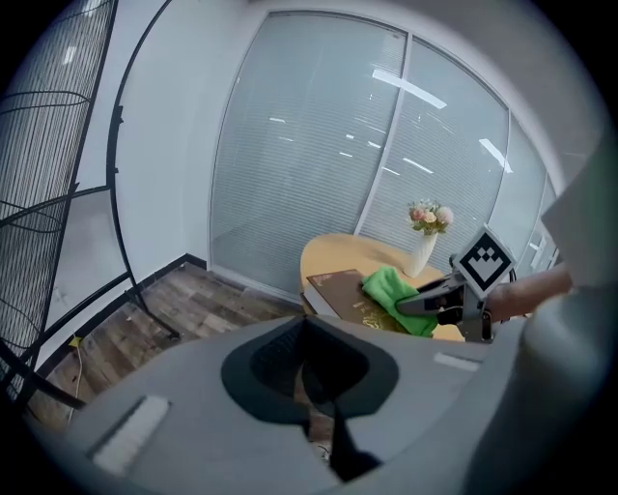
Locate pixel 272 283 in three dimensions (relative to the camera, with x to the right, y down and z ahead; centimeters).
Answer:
(-28.1, 32.1, 118.5)

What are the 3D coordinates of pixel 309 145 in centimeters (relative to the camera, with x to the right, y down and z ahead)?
(1.9, -60.7, 78.5)

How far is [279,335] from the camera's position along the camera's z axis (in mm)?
77

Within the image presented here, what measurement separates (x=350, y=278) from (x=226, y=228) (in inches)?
42.15

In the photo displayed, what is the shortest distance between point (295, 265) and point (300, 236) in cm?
23.4

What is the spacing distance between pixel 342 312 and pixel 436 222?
1.675 ft

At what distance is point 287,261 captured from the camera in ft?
3.569

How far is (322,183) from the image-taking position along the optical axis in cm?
85.8

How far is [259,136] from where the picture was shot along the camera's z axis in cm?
79.5

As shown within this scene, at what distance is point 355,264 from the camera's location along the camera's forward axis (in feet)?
1.592

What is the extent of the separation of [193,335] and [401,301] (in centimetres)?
108.3

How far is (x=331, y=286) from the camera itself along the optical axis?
25.3 centimetres

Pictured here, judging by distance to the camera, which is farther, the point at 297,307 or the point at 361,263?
the point at 297,307

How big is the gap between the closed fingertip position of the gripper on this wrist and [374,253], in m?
0.613

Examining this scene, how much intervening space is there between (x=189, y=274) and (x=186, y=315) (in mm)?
446

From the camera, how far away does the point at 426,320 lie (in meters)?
0.181

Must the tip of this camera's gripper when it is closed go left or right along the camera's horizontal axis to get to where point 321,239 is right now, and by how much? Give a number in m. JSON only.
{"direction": "right", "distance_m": 0.054}

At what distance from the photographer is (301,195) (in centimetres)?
90.2

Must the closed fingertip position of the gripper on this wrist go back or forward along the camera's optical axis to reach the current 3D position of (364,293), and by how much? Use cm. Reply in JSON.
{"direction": "forward", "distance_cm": 15.1}

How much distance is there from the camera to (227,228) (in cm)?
106.0

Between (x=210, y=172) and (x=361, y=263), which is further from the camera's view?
(x=210, y=172)

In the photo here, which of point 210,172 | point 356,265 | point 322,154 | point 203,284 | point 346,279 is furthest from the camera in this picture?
point 203,284

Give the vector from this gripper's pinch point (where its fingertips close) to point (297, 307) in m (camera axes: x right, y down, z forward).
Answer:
(-0.079, 0.471, 1.057)

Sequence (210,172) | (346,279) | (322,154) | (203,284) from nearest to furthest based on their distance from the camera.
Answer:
(346,279), (322,154), (210,172), (203,284)

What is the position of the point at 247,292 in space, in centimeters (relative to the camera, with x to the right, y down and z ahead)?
(-49.4, 39.7, 115.2)

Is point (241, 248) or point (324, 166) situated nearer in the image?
point (324, 166)

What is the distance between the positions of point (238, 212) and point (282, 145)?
54.9 centimetres
